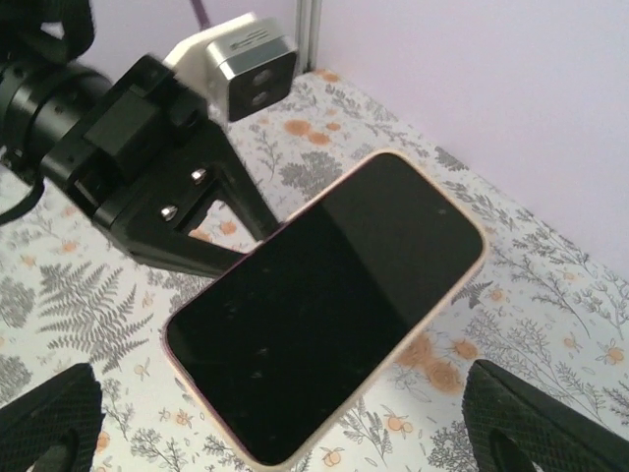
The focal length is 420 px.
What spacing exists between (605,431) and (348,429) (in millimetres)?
326

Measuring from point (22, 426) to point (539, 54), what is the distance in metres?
0.548

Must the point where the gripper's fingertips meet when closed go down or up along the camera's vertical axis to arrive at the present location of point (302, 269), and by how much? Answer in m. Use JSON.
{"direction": "up", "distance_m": 0.020}

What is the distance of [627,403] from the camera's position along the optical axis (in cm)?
40.4

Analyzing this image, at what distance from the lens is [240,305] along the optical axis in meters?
0.167

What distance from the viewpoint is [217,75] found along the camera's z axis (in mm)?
198

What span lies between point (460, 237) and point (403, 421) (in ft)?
0.758

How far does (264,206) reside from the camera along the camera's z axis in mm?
191

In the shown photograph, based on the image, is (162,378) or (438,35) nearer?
(162,378)

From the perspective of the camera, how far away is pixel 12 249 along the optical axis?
44.7 centimetres

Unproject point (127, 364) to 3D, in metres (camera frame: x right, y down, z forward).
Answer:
(-0.175, 0.120, 0.377)

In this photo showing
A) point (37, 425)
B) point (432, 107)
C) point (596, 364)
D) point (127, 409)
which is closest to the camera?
point (37, 425)

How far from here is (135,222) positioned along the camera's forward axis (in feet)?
0.545

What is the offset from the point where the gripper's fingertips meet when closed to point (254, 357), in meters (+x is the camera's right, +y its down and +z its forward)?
(-0.017, 0.012, 0.066)

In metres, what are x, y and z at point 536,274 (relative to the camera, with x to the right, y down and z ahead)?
(0.246, 0.044, 0.492)

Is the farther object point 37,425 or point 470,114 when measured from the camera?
point 470,114

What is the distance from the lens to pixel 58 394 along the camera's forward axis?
75mm

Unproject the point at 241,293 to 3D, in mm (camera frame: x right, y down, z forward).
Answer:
(-30, 23, 169)

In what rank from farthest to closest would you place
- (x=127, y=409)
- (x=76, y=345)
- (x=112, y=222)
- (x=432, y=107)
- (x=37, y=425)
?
(x=432, y=107) → (x=76, y=345) → (x=127, y=409) → (x=112, y=222) → (x=37, y=425)

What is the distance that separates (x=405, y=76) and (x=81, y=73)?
0.534 metres

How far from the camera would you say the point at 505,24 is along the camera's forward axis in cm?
48.7

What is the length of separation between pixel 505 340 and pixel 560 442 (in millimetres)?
404

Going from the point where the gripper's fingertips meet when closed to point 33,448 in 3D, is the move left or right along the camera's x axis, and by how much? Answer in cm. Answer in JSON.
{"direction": "left", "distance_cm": 4.1}

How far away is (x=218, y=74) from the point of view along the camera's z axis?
196 millimetres

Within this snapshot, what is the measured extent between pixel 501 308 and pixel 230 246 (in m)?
0.299

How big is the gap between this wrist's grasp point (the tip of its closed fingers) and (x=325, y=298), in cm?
8.4
